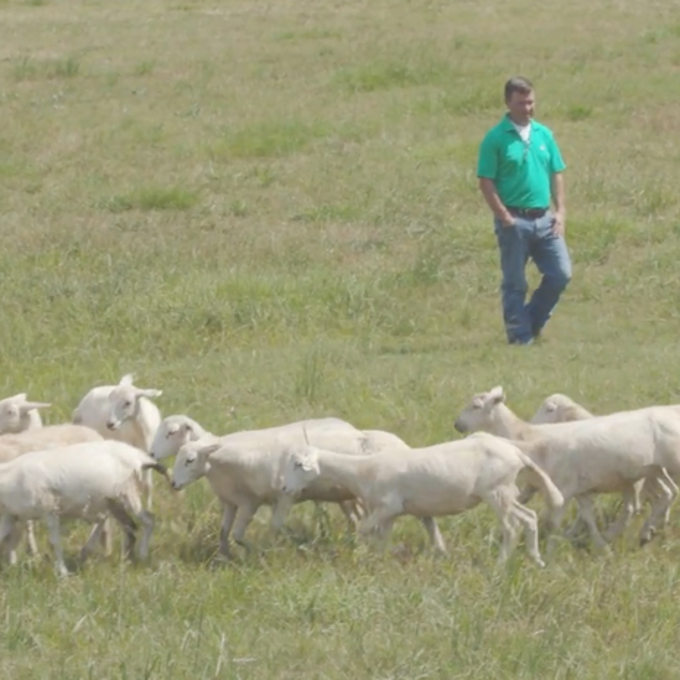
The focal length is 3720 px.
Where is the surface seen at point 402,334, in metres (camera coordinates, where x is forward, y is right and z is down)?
(27.41, 0.46, -0.04)

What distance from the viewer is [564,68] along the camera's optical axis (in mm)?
45937

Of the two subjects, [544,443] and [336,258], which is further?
[336,258]

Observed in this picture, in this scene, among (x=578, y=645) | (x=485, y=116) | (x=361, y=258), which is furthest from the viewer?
(x=485, y=116)

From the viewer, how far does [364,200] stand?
3562cm

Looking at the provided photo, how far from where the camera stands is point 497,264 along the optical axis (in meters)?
30.9

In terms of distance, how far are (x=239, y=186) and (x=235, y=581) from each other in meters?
20.8

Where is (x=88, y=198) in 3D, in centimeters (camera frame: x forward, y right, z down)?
(3666, -248, -139)

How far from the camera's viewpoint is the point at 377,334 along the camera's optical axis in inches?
1075

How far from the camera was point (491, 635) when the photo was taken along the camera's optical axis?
590 inches

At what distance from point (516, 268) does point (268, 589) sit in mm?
10077

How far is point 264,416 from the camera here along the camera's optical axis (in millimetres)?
22986

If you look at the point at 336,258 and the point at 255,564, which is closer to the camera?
the point at 255,564

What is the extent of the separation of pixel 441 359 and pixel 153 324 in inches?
117

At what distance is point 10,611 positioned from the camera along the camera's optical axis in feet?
52.1

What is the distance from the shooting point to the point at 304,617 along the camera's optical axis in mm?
15641

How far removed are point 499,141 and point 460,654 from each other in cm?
1178

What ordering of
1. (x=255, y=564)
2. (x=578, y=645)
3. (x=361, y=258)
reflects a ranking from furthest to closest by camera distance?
1. (x=361, y=258)
2. (x=255, y=564)
3. (x=578, y=645)

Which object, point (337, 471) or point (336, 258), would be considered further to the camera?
point (336, 258)

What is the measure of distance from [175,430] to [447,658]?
16.7ft

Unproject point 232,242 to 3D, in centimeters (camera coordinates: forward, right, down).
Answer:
(3302, -96, -86)

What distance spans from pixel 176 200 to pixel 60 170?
3538mm

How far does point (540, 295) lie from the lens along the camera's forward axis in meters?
26.4
